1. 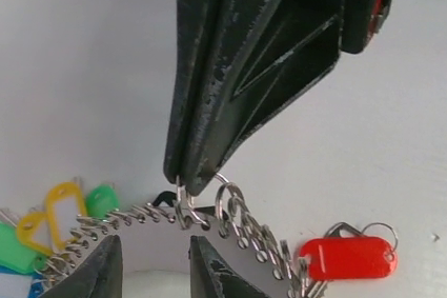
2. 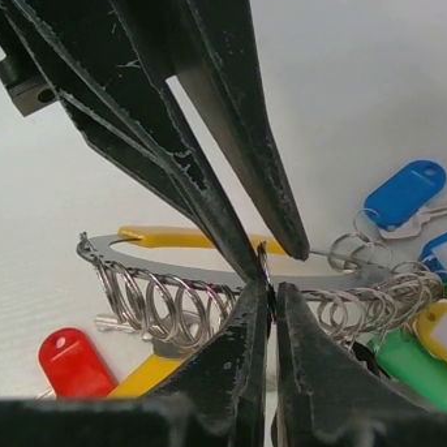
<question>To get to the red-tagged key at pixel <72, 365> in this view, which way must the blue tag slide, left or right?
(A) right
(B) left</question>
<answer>B</answer>
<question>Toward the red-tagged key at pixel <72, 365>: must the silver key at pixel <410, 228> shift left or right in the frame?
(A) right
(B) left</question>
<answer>B</answer>
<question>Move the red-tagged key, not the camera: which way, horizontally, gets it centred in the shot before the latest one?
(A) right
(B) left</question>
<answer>B</answer>
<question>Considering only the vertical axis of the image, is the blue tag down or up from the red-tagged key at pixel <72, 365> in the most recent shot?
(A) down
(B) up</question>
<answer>B</answer>
